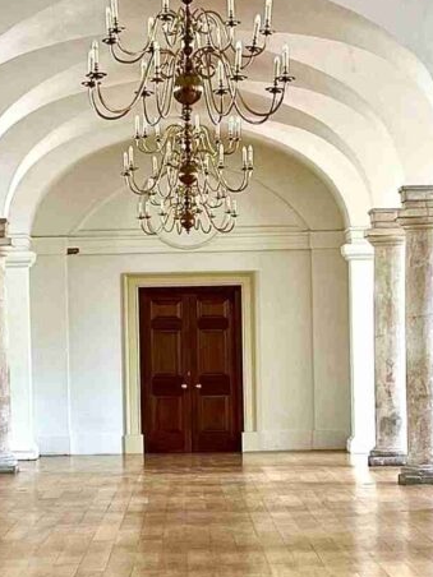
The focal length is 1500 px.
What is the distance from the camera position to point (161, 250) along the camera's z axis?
23465 millimetres

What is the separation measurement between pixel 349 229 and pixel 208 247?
2.46 m

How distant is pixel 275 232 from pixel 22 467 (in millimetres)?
5691

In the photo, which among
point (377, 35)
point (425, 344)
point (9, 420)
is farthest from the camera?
point (9, 420)

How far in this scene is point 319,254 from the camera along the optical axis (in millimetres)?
23295

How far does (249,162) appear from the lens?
13.8 metres

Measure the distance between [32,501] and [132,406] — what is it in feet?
26.4

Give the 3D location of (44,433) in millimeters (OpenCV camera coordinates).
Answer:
(-2702, 2269, 23309)

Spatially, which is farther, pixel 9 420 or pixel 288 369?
pixel 288 369

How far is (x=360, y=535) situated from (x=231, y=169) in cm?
1188

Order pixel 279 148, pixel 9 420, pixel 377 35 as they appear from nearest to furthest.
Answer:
pixel 377 35 → pixel 9 420 → pixel 279 148

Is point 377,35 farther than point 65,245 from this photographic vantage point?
No

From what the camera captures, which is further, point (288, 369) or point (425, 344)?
point (288, 369)

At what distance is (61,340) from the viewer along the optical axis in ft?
76.7

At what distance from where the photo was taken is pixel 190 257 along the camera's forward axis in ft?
76.9

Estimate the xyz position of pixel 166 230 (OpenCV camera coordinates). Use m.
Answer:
(-0.76, -0.89, 22.95)

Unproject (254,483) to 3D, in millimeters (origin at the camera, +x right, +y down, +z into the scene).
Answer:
(447, 2267, 17332)

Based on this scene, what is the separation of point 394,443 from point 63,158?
21.2 feet

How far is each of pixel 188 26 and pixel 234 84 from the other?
1.87 meters

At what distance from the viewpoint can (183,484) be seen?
1744 cm

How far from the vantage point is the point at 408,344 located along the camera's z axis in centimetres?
1632

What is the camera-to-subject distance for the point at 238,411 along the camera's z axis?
77.8ft

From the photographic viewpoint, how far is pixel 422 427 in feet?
53.0
